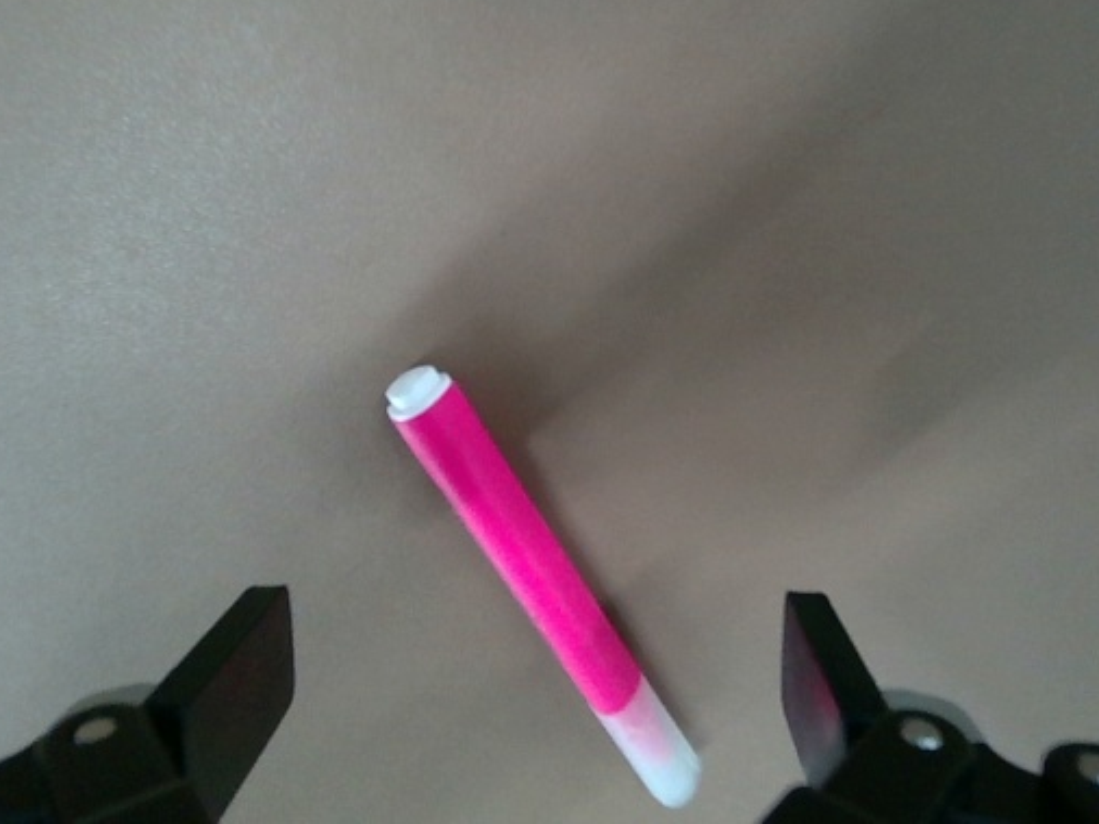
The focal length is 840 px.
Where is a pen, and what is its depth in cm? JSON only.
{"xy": [520, 553], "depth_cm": 19.1}
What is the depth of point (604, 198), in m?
0.176
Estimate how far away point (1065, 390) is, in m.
0.197
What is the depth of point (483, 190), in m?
0.174
